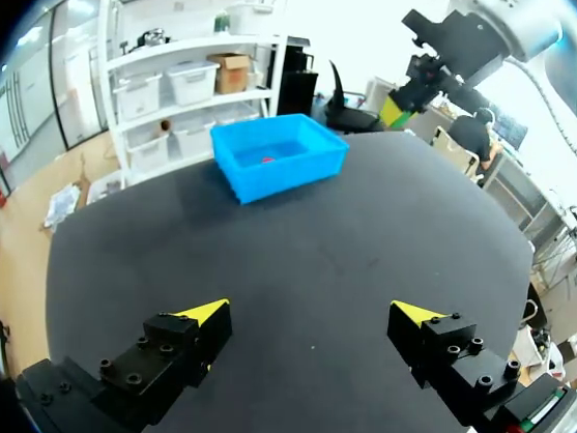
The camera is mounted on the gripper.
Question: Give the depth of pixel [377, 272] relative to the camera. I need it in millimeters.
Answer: 296 mm

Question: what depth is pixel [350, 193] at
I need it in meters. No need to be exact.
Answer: 0.42 m

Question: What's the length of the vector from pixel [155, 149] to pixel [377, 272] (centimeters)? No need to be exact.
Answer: 147 cm

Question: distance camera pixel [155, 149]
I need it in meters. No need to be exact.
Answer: 1.21 m

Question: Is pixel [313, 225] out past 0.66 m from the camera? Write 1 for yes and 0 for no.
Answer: 0

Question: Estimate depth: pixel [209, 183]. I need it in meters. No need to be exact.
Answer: 0.39 m

